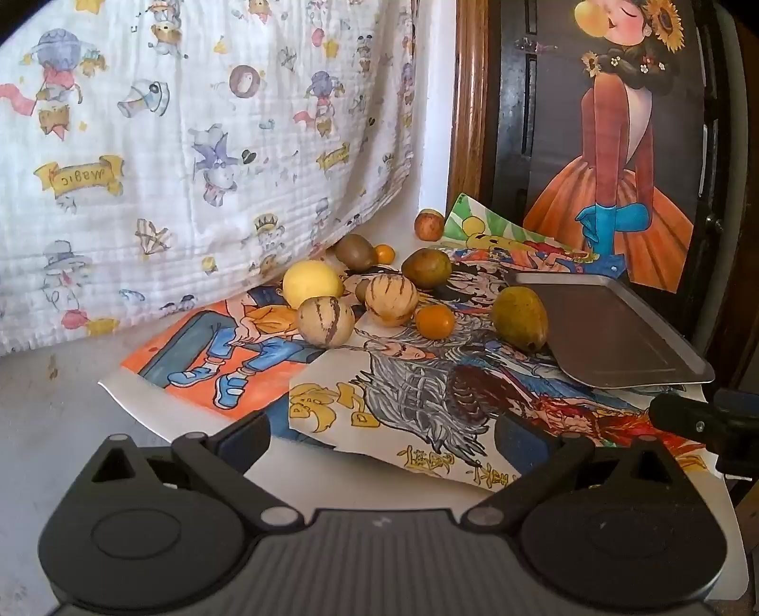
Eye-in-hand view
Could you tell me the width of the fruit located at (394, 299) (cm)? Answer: about 5.1 cm
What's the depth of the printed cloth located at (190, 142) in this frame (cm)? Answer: about 22.5 cm
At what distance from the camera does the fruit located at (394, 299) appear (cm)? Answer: about 32.1 cm
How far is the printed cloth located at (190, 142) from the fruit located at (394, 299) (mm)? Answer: about 228 mm
